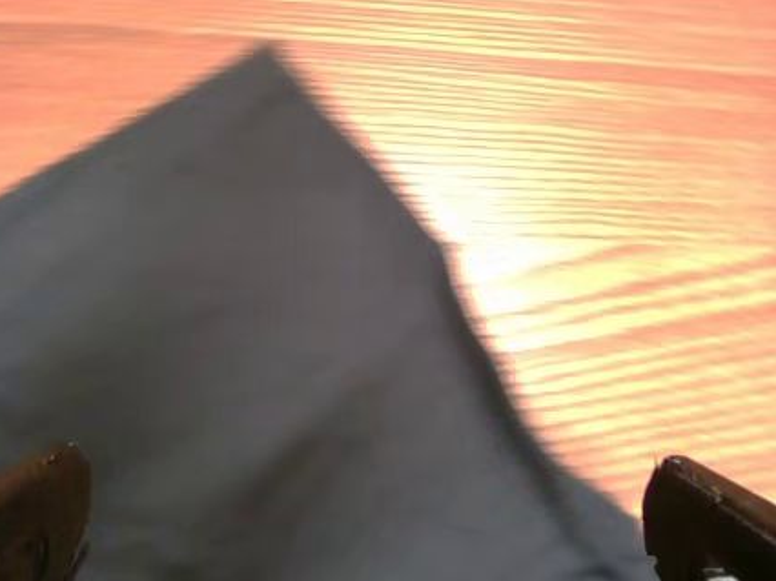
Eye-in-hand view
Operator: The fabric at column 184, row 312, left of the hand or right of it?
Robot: left
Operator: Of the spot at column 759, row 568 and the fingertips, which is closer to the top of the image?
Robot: the fingertips
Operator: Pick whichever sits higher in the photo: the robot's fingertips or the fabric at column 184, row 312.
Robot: the fabric at column 184, row 312
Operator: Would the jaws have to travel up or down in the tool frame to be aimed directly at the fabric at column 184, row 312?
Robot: down
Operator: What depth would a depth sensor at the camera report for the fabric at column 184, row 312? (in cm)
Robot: 24.1 cm
